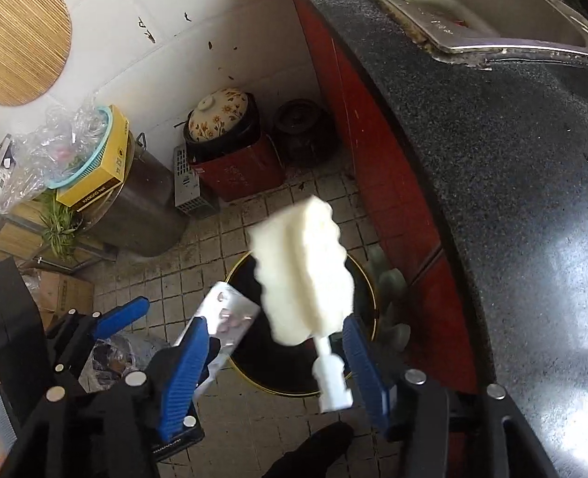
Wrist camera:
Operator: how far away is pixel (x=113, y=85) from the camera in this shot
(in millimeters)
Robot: 720 millimeters
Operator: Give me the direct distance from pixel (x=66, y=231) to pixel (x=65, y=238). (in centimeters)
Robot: 2.9 centimeters
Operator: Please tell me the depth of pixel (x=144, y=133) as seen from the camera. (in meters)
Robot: 0.878 meters
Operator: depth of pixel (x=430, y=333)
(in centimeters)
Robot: 36.7 centimeters
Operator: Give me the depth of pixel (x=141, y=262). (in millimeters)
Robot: 1135 millimeters
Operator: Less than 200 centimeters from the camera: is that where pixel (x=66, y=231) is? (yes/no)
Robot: Yes
